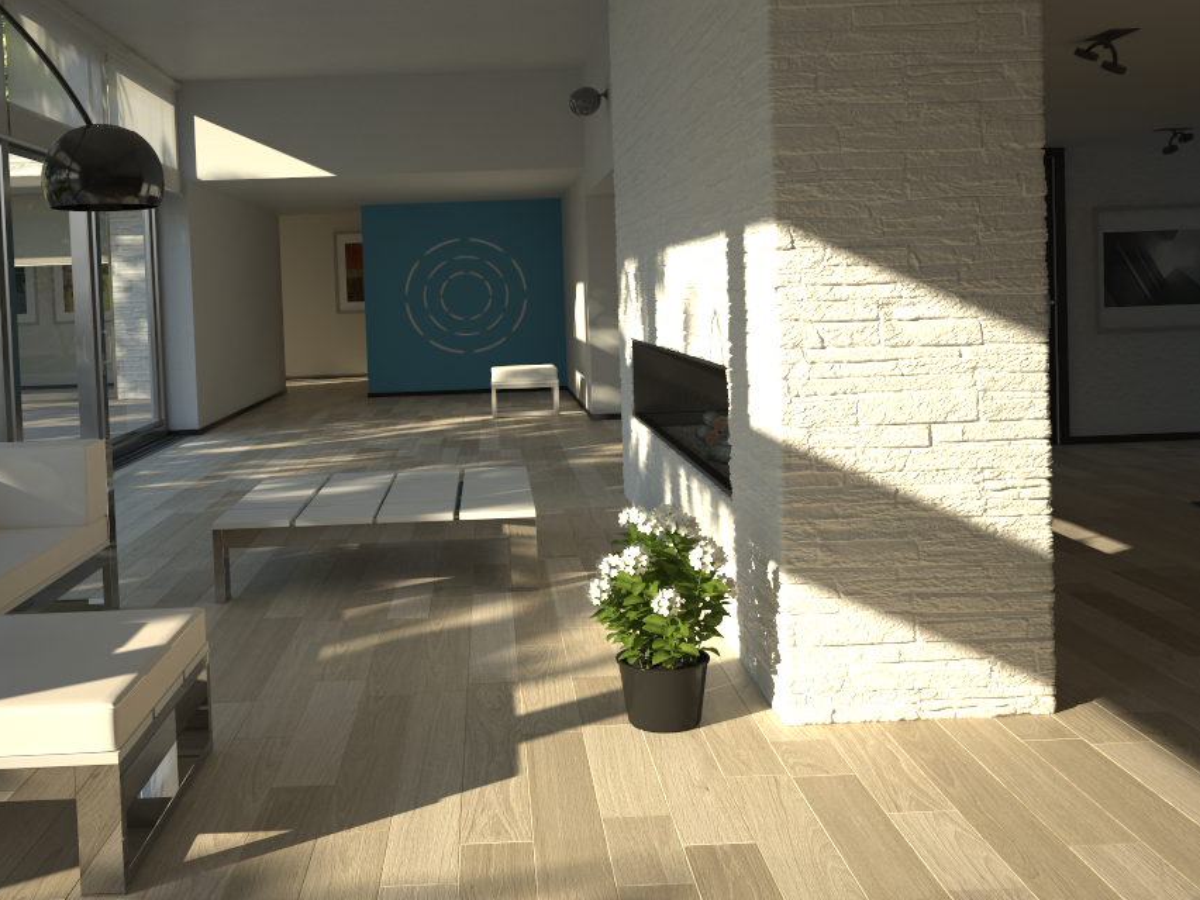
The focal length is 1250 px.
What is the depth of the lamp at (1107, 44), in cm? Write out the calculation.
Edges: (1074, 53), (1139, 27)
True size ≈ 24.5 cm
Apparent size = sqrt((1139 - 1074)^2 + (53 - 27)^2) = 70 px
Depth = focal length * true size / apparent size = 1250 * 24.5 / 70 = 437.5 cm
